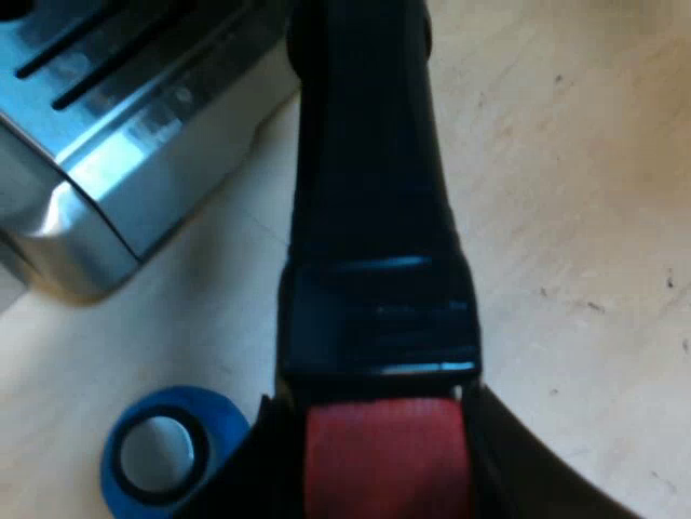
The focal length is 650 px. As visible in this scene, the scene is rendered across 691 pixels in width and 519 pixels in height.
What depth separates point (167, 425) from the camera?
0.539 ft

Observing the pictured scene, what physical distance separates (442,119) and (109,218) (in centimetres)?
15.2

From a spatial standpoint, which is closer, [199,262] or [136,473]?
[136,473]

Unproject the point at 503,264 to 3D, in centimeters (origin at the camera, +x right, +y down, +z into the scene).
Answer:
(6.2, -0.5, 27.2)

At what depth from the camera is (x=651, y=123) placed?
30.9 cm

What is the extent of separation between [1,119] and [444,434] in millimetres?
178

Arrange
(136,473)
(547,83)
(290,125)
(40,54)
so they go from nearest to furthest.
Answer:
(136,473) → (40,54) → (290,125) → (547,83)

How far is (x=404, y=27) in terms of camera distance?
105 mm

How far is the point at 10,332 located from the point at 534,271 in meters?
0.20

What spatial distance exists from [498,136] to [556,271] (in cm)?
6.6

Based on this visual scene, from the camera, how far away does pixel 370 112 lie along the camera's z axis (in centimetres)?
9.8

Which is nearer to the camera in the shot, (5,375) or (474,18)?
(5,375)

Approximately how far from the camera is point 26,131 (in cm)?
19.9

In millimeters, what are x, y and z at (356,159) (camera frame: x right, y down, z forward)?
(0, -17, 94)

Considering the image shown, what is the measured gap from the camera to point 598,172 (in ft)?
0.97

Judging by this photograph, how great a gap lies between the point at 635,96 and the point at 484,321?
0.14 meters

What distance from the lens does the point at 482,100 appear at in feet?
0.98

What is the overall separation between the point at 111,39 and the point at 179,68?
2.3 centimetres

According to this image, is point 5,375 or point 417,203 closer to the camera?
point 417,203

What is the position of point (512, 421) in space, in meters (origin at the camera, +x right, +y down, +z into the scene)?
(0.023, 0.021, 0.096)

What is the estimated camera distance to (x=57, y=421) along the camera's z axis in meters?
0.23

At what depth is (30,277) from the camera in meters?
0.24

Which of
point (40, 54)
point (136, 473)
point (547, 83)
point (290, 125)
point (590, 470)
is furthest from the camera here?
point (547, 83)
